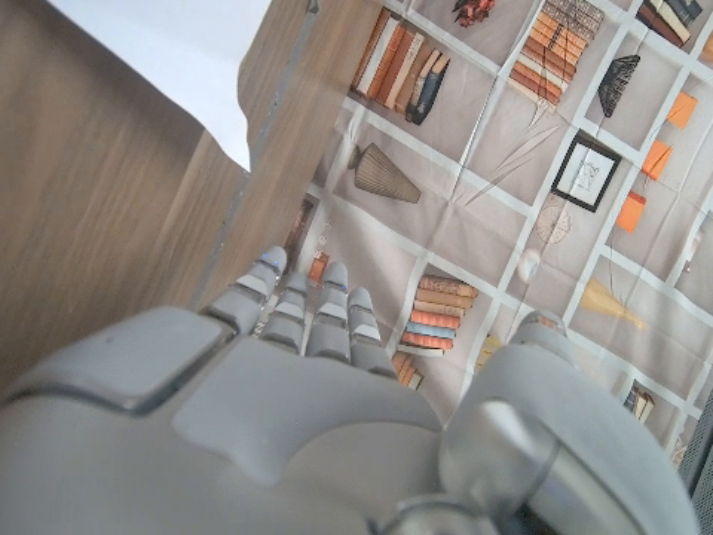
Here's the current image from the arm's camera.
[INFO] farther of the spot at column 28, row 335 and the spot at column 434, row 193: The spot at column 434, row 193.
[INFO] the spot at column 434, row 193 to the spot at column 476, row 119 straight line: 141 mm.
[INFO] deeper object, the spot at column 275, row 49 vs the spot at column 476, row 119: The spot at column 476, row 119.
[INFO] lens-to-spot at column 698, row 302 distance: 598 mm.
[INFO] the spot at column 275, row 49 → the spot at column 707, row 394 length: 916 mm.
